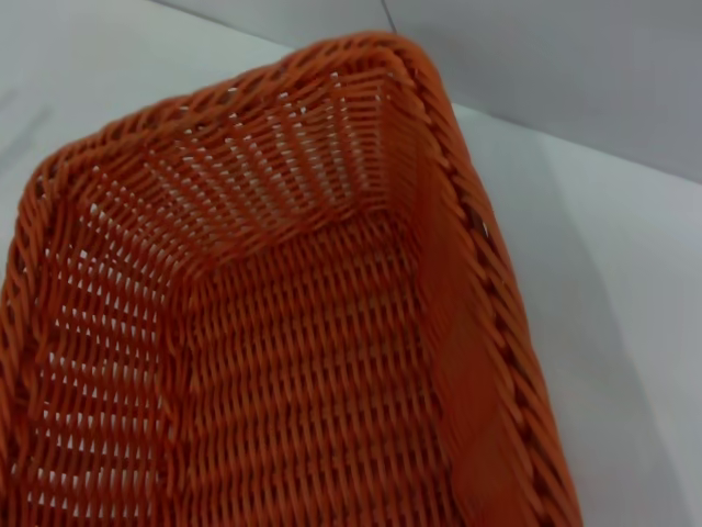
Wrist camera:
depth at point (397, 70): 27.3 cm
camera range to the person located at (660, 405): Not in view
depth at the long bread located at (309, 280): No long bread in view
camera range to the empty basket located at (308, 363): 31.1 cm
